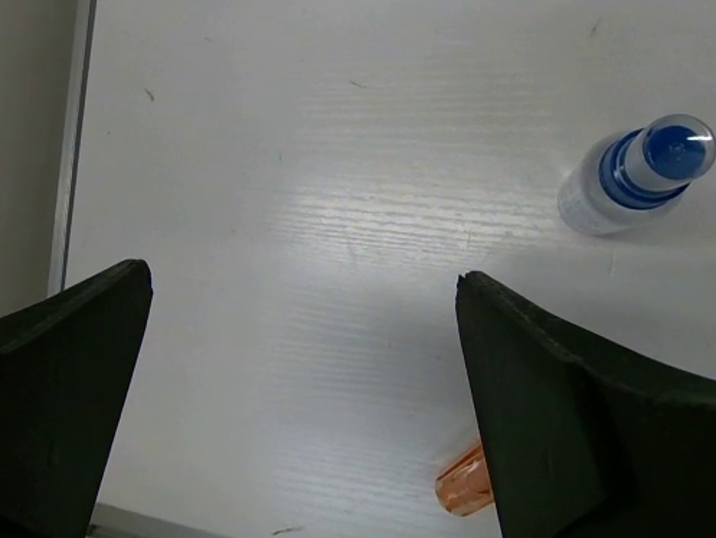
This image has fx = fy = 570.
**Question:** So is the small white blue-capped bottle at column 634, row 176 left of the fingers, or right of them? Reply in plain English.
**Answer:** To reach the small white blue-capped bottle at column 634, row 176, the hand has to go right.

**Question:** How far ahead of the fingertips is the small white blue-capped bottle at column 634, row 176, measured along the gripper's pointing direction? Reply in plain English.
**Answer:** Counting only the direction the gripper points, the small white blue-capped bottle at column 634, row 176 is ahead of the jaw tips by 0.9in.

